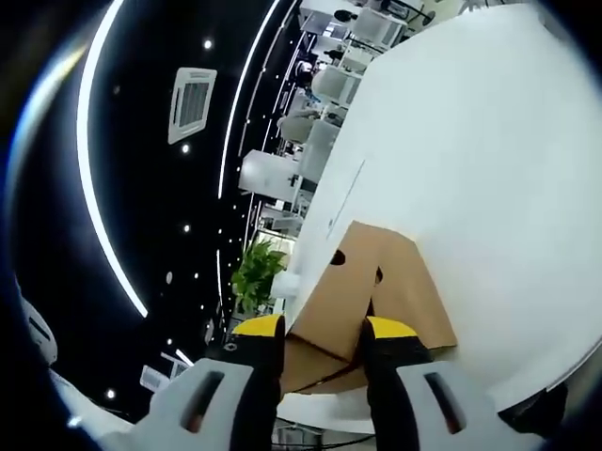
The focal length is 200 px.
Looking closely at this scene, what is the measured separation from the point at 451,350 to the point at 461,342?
13mm

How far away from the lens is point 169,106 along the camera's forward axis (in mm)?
1438

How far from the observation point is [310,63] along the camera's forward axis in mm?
2376

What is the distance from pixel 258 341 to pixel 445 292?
0.187 m

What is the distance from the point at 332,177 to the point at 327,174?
0.434 feet

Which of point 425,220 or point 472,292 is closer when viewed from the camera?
point 472,292

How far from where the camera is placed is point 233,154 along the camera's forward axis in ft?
15.062

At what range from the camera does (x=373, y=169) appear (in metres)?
0.452

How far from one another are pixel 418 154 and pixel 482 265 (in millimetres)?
215

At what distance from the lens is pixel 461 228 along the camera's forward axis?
0.171 metres

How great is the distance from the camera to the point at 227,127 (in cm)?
345.8

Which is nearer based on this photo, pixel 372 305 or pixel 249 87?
pixel 372 305

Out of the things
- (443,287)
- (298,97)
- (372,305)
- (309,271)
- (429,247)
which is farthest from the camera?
(298,97)

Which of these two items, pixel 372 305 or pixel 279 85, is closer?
pixel 372 305

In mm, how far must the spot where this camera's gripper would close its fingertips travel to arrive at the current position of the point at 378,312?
33

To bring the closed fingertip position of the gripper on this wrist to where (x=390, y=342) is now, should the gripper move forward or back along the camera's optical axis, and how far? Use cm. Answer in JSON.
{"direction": "back", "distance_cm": 4.7}

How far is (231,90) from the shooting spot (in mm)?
2926

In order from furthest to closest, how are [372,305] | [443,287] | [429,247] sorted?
[429,247]
[443,287]
[372,305]

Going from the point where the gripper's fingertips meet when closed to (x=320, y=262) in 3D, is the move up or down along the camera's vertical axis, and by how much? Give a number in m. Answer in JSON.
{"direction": "down", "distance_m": 0.060}

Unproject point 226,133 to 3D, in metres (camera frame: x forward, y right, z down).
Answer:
(3.512, -1.911, -2.027)

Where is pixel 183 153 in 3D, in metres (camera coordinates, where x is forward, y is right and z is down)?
(2.453, -2.107, -1.211)

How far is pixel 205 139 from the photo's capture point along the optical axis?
291.1 centimetres

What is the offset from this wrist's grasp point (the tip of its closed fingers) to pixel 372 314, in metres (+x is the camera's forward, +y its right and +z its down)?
(0.002, 0.028, 0.005)

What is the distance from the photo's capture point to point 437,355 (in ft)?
0.470

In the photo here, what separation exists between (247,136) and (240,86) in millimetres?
2083

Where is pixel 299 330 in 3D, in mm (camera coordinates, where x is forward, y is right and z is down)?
(103, -10, 57)

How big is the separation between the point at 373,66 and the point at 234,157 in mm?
4878
